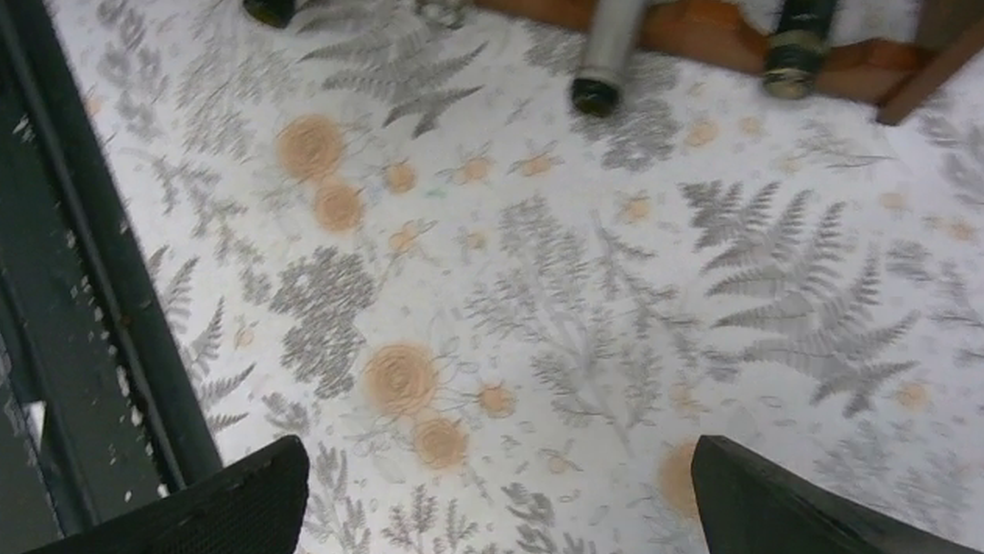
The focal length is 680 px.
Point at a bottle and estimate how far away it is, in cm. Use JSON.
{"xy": [796, 42], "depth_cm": 34.0}
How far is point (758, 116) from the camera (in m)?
0.383
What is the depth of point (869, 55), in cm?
34.4
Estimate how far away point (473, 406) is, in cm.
37.1
